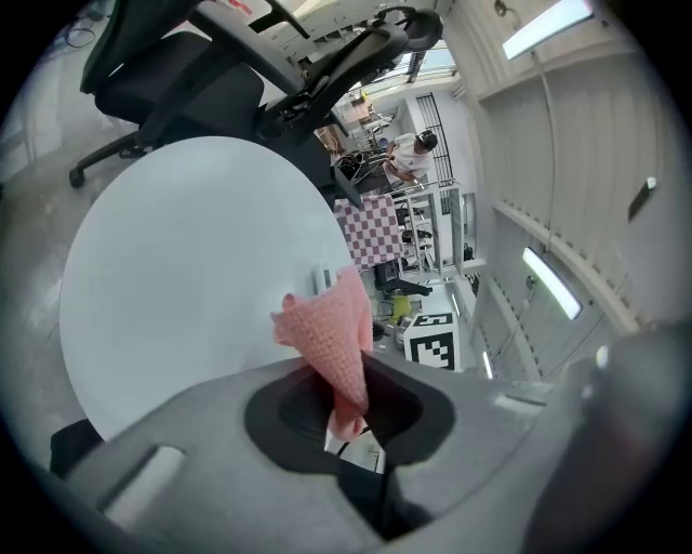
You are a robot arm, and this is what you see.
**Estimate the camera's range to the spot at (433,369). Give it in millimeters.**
Somewhere near 69 millimeters.

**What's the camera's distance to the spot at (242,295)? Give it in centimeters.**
15.5 centimeters or so.

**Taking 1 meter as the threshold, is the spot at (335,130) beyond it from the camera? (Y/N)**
Y

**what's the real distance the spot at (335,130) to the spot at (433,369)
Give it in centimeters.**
It's about 312.7 centimeters.

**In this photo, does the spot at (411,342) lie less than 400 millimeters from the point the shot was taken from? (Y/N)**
Y

